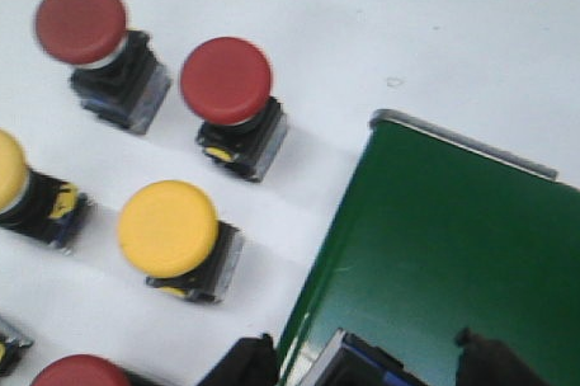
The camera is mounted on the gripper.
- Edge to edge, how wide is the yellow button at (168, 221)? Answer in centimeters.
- 3.8cm
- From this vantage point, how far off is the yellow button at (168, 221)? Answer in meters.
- 0.241m
